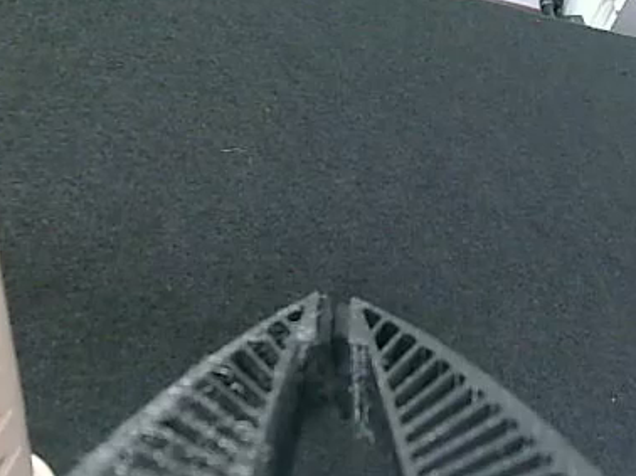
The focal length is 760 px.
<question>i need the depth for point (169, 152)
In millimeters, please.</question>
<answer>Roughly 326 millimeters</answer>
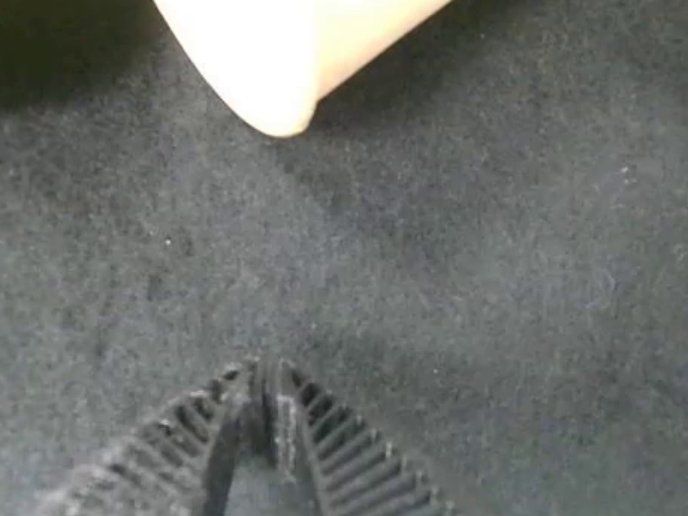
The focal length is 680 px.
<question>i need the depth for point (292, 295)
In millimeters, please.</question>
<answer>Roughly 159 millimeters</answer>
